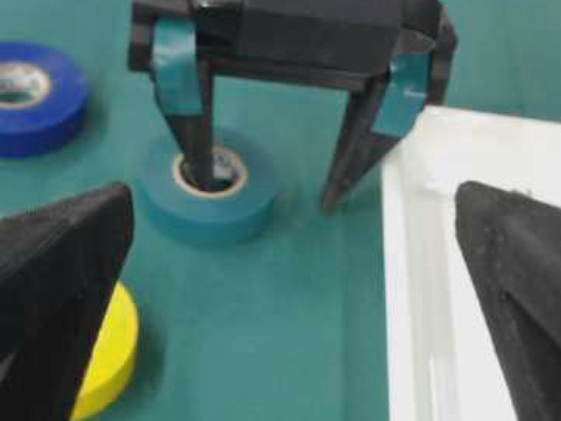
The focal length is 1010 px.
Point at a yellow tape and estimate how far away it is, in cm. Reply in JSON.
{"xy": [114, 354], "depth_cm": 40.9}
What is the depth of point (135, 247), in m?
0.477
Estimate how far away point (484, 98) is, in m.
0.603
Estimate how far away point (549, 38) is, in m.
0.659
